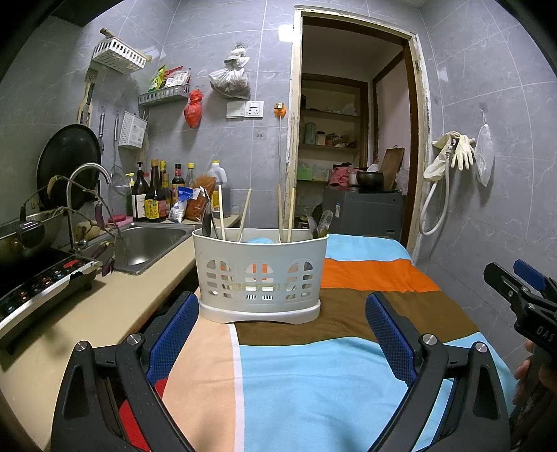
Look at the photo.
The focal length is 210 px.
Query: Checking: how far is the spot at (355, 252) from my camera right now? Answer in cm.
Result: 56.7
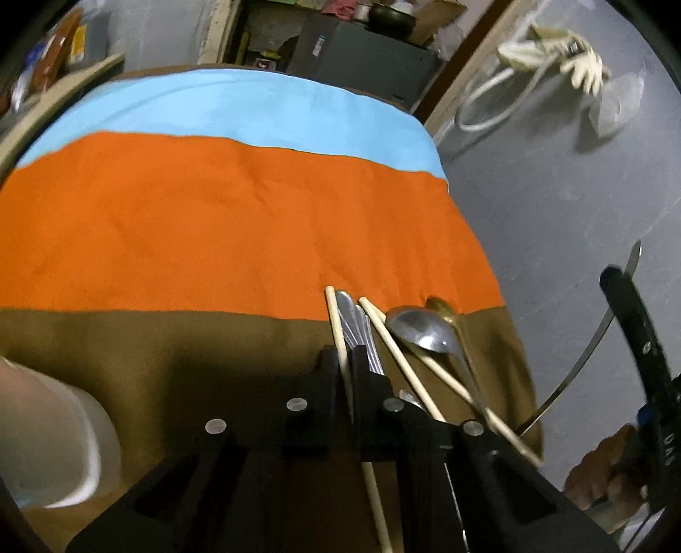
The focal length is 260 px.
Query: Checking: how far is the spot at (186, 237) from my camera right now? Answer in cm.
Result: 12.6
